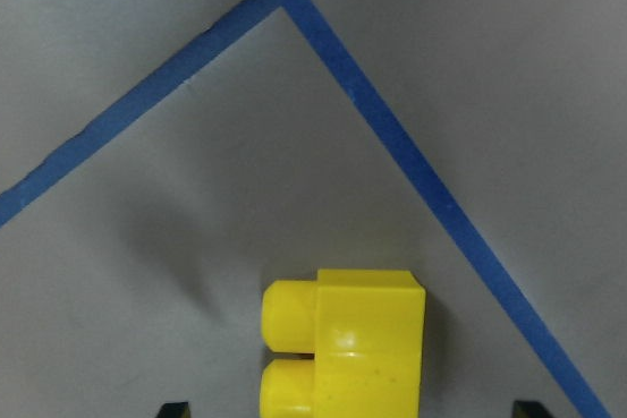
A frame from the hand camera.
What's the along-axis gap between the gripper tips and the yellow block at (352, 397), in millimeters? Return JSON.
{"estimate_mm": 27}
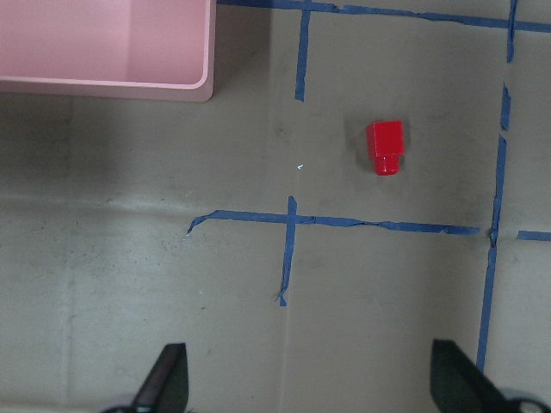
What's the along-axis gap between the gripper tips and the red block at (385, 135), in millimeters? Return JSON.
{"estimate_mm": 277}
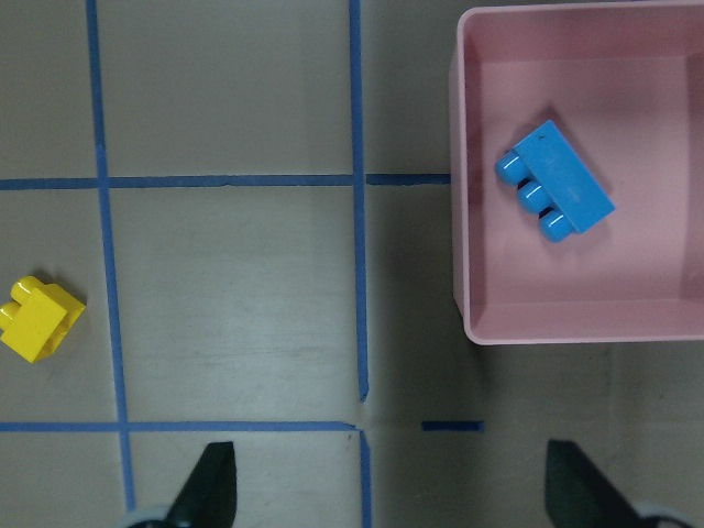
What's the along-axis gap between the gripper tips and the yellow block at (37, 319), in millimeters? Return JSON.
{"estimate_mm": 314}
